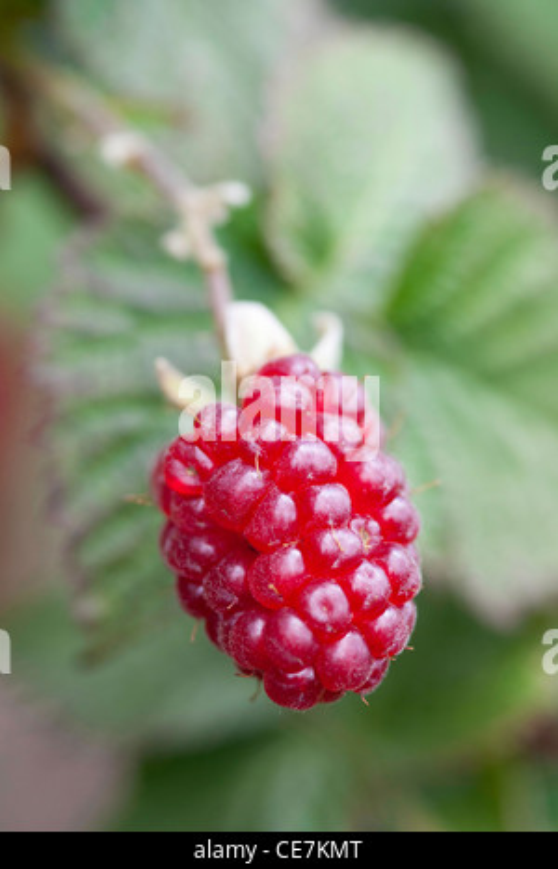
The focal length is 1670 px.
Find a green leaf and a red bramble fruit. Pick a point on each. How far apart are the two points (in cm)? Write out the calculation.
Green leaf: at (125, 408), depth ≈ 18.3 cm
Red bramble fruit: at (294, 536), depth ≈ 14.0 cm
Offset across the image ≈ 2.1 cm
Depth offset = 18.3 - 14.0 = 4.3 cm
Total distance = sqrt(offset across the image^2 + depth offset^2) = sqrt(2.1^2 + 4.3^2) = 4.8 cm
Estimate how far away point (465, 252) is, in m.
0.200
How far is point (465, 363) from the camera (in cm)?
20.1
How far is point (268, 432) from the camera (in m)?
0.143
